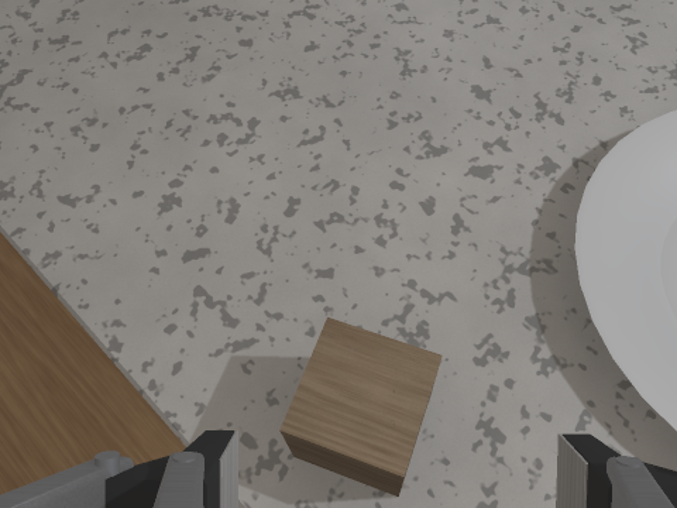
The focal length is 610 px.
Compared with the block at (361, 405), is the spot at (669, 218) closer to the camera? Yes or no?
no
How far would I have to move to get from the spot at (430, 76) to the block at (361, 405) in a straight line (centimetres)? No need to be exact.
20 cm
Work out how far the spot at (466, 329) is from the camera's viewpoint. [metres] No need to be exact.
0.26 m
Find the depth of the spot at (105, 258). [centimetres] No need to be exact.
28 cm
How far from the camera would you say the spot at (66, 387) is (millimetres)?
973 mm
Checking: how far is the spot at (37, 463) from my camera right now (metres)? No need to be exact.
0.92 m
